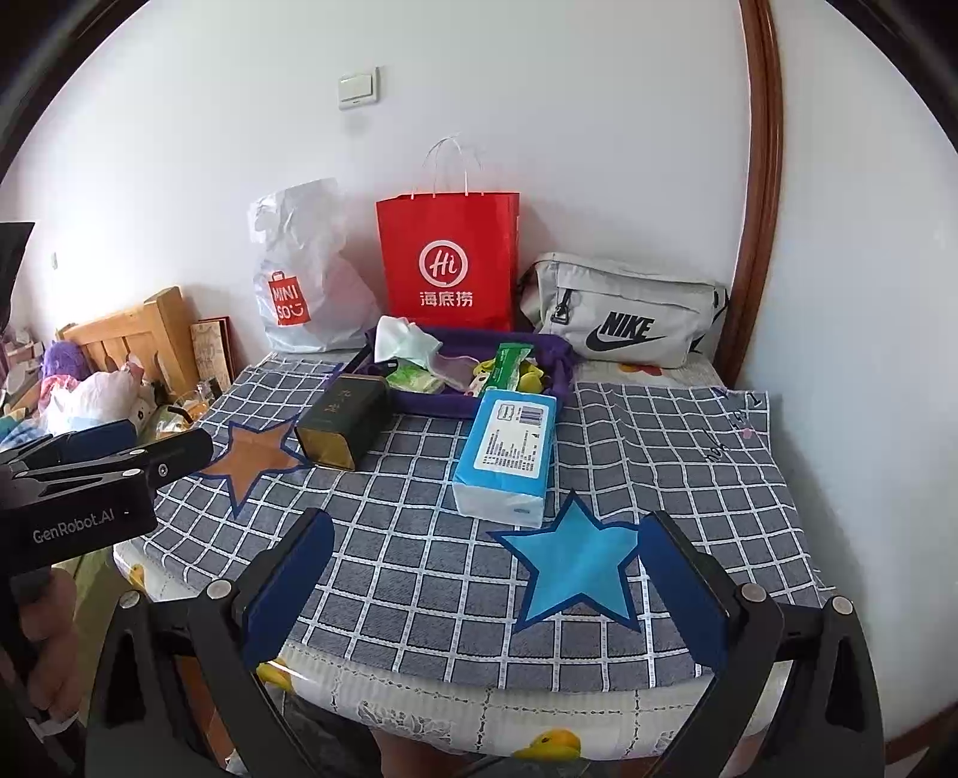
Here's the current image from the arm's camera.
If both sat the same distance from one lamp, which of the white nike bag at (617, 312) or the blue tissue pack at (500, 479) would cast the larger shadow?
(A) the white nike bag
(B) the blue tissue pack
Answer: (A)
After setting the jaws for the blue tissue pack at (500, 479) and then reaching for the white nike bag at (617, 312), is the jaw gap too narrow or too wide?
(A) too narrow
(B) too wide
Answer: (A)
